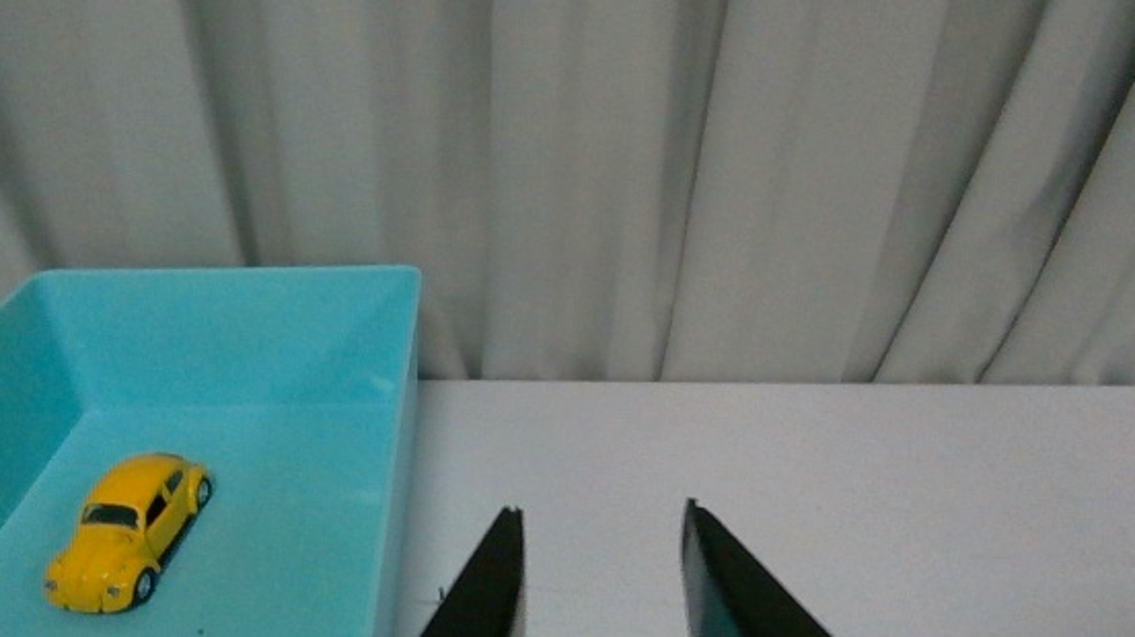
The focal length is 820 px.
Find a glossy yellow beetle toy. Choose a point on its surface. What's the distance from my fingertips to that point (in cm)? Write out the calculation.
Where the fingertips would meet: at (587, 513), depth ≈ 10.2 cm
Glossy yellow beetle toy: at (128, 533), depth ≈ 40.6 cm
Ahead = object depth − fingertip depth = 40.6 − 10.2 = 30.4 cm
Right of the fingertips ≈ -20.1 cm
Down from the fingertips ≈ 7.5 cm
Distance = √(ahead² + right² + down²) = √(30.4² + (-20.1)² + 7.5²) = 37.2 cm
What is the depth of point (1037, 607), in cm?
43.1
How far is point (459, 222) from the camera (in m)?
0.537
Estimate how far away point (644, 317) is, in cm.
56.7
